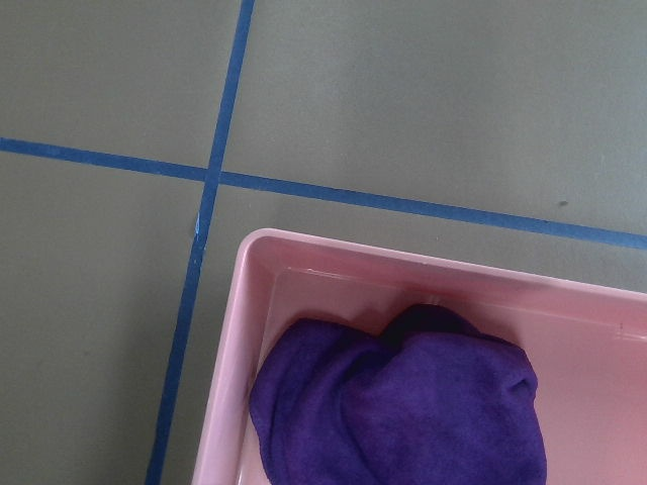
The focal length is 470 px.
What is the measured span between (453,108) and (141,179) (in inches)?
9.52

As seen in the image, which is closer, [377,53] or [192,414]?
[192,414]

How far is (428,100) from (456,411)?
0.738ft

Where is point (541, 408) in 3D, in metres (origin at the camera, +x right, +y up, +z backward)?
(0.151, -0.117, -0.326)

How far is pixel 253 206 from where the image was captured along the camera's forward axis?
345mm

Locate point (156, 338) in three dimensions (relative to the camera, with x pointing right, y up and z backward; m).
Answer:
(-0.119, -0.070, -0.331)

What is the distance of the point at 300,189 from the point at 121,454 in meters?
0.223

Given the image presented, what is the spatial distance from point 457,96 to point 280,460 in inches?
11.54

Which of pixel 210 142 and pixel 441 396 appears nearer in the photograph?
pixel 441 396

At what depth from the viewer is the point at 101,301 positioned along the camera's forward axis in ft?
1.097

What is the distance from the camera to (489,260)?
34.3 cm

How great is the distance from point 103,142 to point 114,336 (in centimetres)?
14.4

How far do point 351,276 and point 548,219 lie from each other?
0.154m

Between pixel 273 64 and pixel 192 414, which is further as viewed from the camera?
pixel 273 64

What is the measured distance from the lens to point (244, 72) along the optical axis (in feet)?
1.181

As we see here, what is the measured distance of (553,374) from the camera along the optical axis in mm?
330

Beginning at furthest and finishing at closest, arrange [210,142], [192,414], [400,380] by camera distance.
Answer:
[210,142] → [192,414] → [400,380]

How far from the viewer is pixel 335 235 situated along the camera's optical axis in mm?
343

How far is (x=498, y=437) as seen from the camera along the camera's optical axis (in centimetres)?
29.1

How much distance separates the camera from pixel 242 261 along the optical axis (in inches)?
9.30

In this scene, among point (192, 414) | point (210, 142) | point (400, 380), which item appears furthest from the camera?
point (210, 142)

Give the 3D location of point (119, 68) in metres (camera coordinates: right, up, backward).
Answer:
(-0.158, 0.133, -0.359)

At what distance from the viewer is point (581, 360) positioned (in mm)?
331
